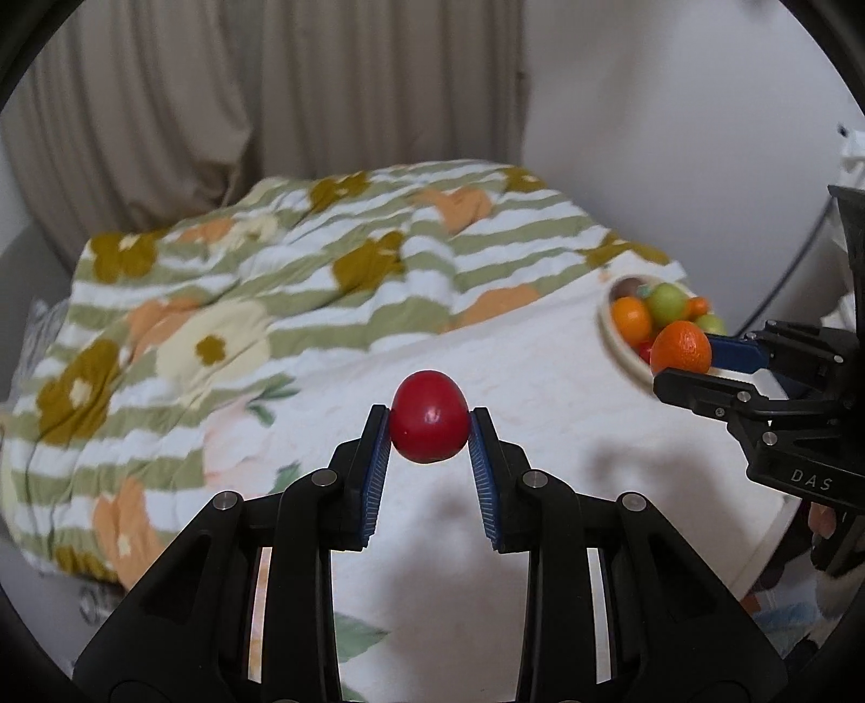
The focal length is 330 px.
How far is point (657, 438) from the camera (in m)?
0.271
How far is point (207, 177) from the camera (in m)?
0.911
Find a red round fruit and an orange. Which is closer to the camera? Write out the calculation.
Red round fruit: pixel (431, 423), depth ≈ 10.7 cm
Orange: pixel (680, 345), depth ≈ 12.7 cm
Comparison: 10.7 < 12.7
Closer to the camera: red round fruit
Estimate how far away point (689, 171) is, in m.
0.634
